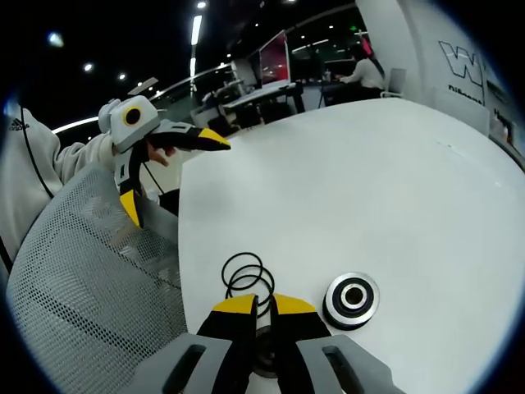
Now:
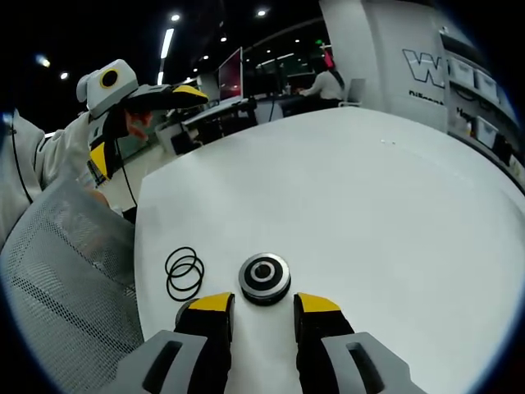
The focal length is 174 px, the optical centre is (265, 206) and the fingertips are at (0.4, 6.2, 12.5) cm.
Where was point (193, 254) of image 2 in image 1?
[258, 263]
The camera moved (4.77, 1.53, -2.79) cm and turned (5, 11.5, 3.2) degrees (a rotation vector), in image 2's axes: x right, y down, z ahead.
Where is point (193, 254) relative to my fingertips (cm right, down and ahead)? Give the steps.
Match in image 1: (258, 263)
Lens distortion: too large to triangulate
Depth ~ 18.3 cm
Right of the camera ~ -8.3 cm
Down from the camera ~ 5.5 cm
Offset = (right, down, depth) - fingertips = (-8.3, 5.5, 18.3) - (0.4, 6.2, 12.5) = (-8.7, -0.7, 5.8) cm
Would closing now pinch that exact spot? no
